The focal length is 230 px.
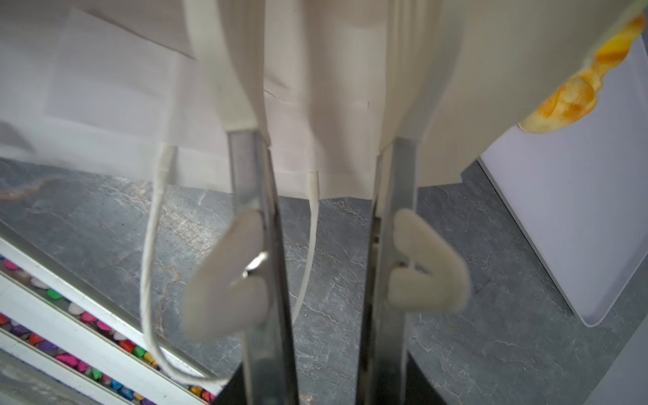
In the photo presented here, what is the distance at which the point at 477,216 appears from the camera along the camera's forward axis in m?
0.263

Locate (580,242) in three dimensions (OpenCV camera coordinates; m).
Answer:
(0.356, 0.063, 0.319)

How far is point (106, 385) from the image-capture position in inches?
7.29

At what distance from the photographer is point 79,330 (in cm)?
17.2

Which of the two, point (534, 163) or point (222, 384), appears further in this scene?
point (534, 163)

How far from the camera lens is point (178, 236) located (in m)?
0.179

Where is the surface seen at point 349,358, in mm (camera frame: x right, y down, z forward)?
(23, 161, 239)

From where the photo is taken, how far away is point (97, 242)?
0.165 metres

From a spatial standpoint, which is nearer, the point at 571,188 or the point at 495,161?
the point at 495,161

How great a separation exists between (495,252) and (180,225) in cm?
33.9

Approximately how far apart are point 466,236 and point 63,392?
1.259 ft

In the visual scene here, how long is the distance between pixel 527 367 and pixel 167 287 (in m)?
0.472

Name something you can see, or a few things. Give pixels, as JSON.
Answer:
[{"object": "cord handle", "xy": [151, 245]}]

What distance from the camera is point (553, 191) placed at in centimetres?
28.9

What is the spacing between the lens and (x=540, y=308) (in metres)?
0.319

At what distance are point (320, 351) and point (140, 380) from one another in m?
0.153

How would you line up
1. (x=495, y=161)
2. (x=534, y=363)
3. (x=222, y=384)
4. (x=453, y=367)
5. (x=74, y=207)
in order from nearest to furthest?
(x=74, y=207) → (x=222, y=384) → (x=495, y=161) → (x=453, y=367) → (x=534, y=363)

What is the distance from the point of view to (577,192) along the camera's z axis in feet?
0.994
